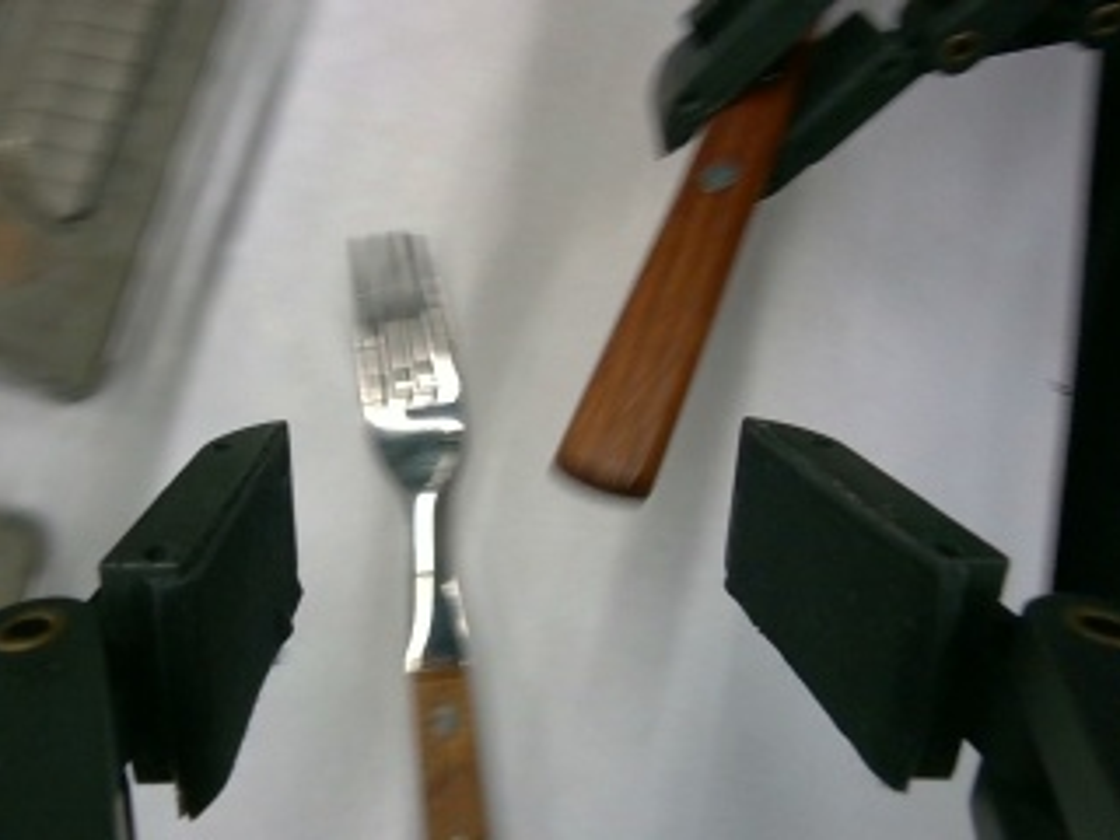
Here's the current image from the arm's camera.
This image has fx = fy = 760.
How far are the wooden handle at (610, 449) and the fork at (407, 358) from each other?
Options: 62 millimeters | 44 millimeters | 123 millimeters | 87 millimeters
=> 87 millimeters
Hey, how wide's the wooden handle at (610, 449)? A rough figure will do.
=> 14 millimeters.
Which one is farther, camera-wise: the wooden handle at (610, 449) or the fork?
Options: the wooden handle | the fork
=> the fork
